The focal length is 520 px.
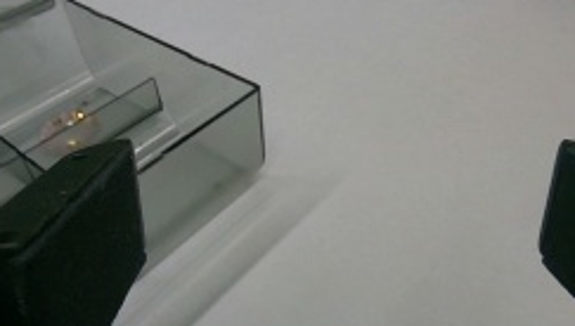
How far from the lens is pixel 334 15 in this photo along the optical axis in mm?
313

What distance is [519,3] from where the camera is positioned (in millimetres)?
311

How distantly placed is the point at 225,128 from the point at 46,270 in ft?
0.337

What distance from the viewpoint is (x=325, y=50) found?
28.2 cm

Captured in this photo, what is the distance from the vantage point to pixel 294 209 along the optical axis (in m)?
0.196

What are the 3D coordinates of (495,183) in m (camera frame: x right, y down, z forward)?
(0.082, 0.008, 0.199)

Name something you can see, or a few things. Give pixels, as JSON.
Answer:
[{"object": "box", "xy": [20, 140]}]

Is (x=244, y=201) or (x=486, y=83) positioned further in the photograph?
(x=486, y=83)

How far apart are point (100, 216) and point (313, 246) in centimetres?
10.6

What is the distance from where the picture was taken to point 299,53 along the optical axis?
0.927ft

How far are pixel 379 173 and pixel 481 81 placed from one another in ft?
0.280

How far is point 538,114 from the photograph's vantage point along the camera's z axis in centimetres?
23.0

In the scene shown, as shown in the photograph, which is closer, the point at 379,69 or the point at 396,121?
the point at 396,121

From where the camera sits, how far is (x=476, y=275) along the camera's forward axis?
0.549ft

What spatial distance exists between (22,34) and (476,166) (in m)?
0.202

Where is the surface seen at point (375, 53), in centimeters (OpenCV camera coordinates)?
(4.7, -5.9, 27.8)

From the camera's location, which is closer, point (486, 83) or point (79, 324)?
point (79, 324)

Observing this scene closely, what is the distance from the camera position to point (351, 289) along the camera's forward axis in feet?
0.547
